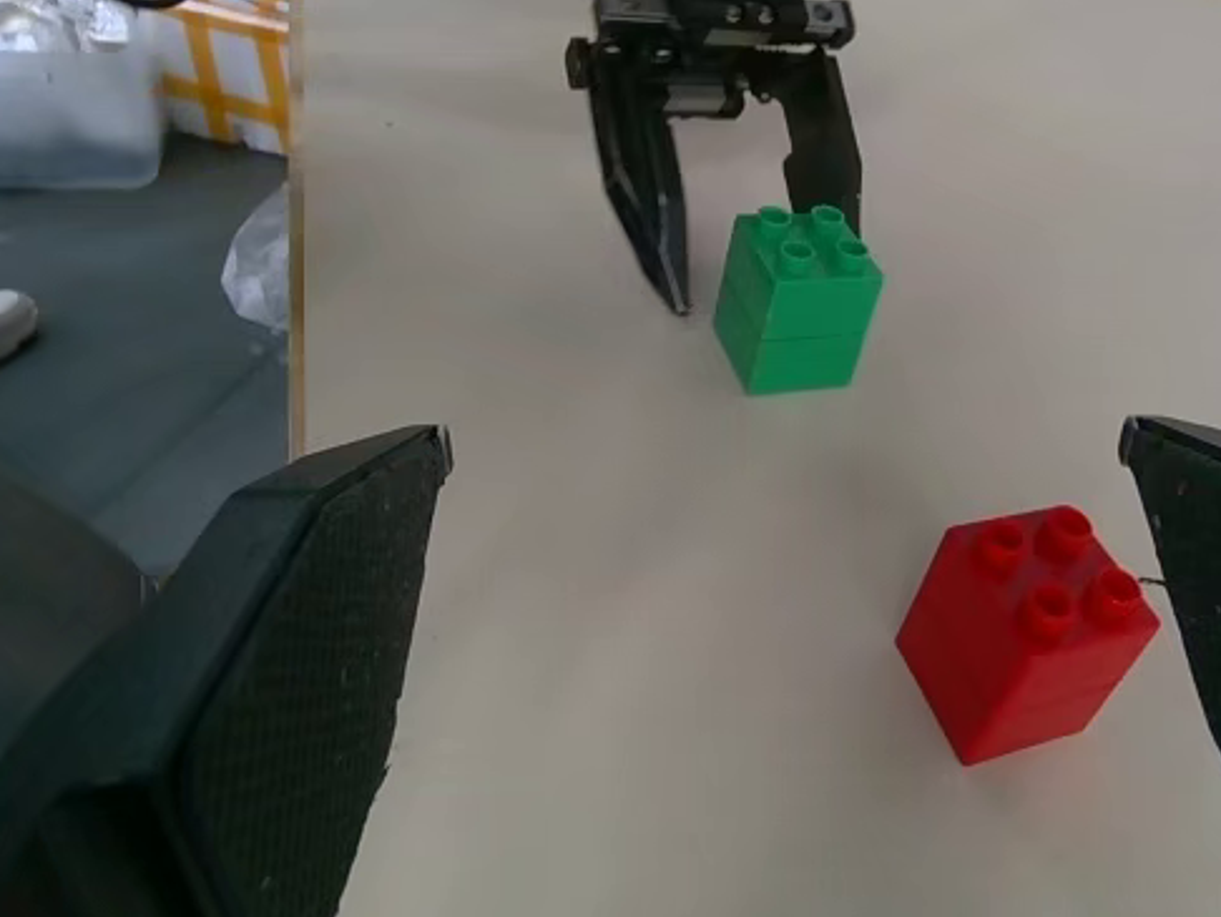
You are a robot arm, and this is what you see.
distance camera the red cube at 1026,626
Report lengths in cm. Leave out the unit.
Answer: 17.1
Hey, how wide's the red cube at 1026,626 in cm? Leave out the unit.
Answer: 4.7
